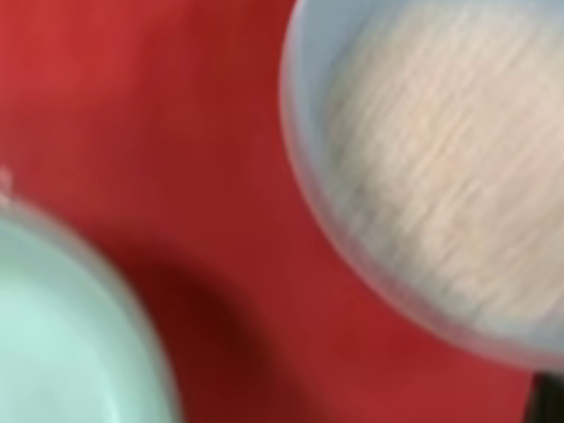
If I'm looking through this camera, how far away is the spot at pixel [205, 139]?
Answer:
22 cm
Please tell me the depth of the spot at pixel [61, 122] as seen from the camera.
Answer:
21 cm
Tell me the distance between the camera and the spot at pixel [375, 399].
Answer:
21 cm
Which is closer to where the photo was taken from, the spot at pixel [220, 207] or the spot at pixel [142, 382]?
Answer:
the spot at pixel [142, 382]
Tell me how far into the scene the spot at pixel [237, 1] sits, measured from the camera.
Answer:
23 cm
